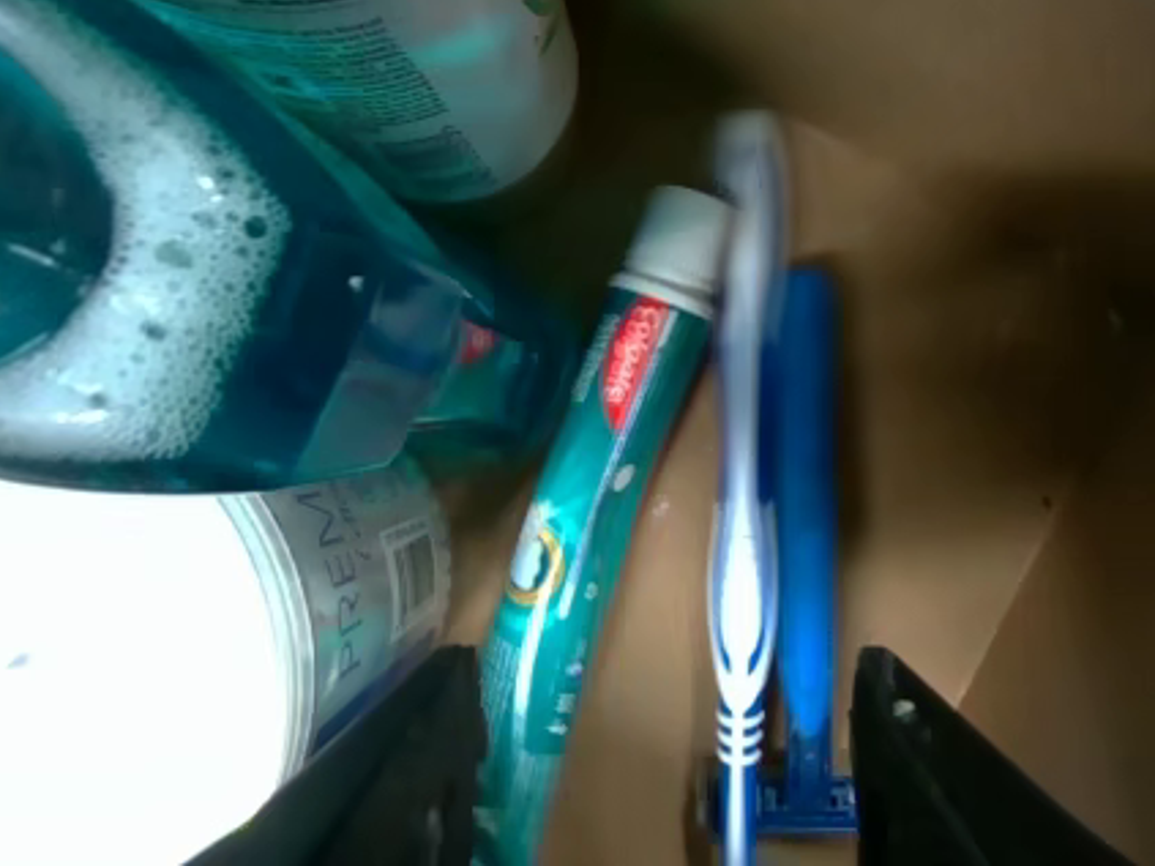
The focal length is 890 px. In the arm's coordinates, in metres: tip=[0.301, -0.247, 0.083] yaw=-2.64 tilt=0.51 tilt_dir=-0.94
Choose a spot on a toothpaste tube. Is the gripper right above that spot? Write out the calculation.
Toothpaste tube: at (648, 351)
Where the gripper would land: (696, 556)
Error right in the image ≈ -0.009 m
Error up in the image ≈ 0.042 m
Image right, in the arm's axes = (cos(yaw), sin(yaw)) = (cos(-2.64), sin(-2.64)) = (-0.877, -0.481)
Image up, in the arm's axes = (-sin(yaw), cos(yaw)) = (0.481, -0.877)
Move = error right * image right + error up * image up = -0.009 * (-0.877, -0.481) + 0.042 * (0.481, -0.877) = (0.028, -0.033) m
Goal = tip + move = (0.301, -0.247) + (0.028, -0.033) = (0.329, -0.280) m
Distance to move = sqrt(0.028^2 + (-0.033)^2) = 0.043 m
Lined up (within 0.02 m)? 0.043 >= 0.02, so no
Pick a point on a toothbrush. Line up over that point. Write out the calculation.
Toothbrush: at (752, 146)
Where the gripper would land: (696, 556)
Error right in the image ≈ 0.011 m
Error up in the image ≈ 0.085 m
Image right, in the arm's axes = (cos(yaw), sin(yaw)) = (cos(-2.64), sin(-2.64)) = (-0.877, -0.481)
Image up, in the arm's axes = (-sin(yaw), cos(yaw)) = (0.481, -0.877)
Move = error right * image right + error up * image up = 0.011 * (-0.877, -0.481) + 0.085 * (0.481, -0.877) = (0.031, -0.080) m
Goal = tip + move = (0.301, -0.247) + (0.031, -0.080) = (0.332, -0.327) m
Distance to move = sqrt(0.031^2 + (-0.080)^2) = 0.086 m
Lined up already (within 0.02 m)? 0.086 >= 0.02, so no
